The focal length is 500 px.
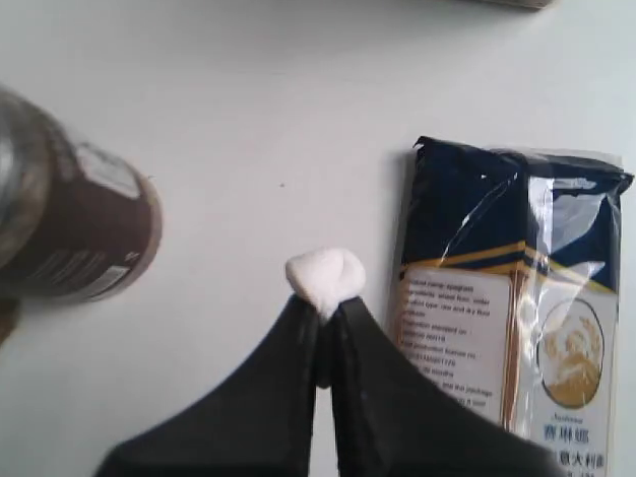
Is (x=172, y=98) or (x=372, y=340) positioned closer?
(x=372, y=340)

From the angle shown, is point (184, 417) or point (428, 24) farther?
point (428, 24)

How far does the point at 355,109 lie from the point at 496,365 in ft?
0.464

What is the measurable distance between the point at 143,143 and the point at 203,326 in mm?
102

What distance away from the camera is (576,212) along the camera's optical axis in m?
0.216

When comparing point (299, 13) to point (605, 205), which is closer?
point (605, 205)

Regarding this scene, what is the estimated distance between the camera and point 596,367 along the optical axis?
0.209 m

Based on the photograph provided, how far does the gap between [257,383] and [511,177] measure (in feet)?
0.582

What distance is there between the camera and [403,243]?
0.247 meters

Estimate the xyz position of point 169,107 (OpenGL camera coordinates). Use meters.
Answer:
(-0.080, 0.071, -0.267)

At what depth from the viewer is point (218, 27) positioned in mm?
272

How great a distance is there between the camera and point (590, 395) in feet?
0.677

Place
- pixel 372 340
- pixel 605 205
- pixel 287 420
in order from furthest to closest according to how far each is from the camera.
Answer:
pixel 605 205
pixel 372 340
pixel 287 420

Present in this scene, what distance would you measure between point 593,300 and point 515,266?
1.40 inches

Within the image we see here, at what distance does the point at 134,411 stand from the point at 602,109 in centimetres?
27.3

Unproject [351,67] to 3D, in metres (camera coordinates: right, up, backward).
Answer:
(0.018, 0.091, -0.264)

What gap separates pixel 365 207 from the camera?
25.2cm

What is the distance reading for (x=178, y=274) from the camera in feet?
0.825

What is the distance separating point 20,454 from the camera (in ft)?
0.792

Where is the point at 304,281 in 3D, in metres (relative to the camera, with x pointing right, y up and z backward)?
(-0.003, -0.010, -0.116)

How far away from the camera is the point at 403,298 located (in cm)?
22.3

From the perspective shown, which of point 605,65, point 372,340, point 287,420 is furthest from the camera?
point 605,65

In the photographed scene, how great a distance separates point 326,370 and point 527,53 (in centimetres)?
22.1
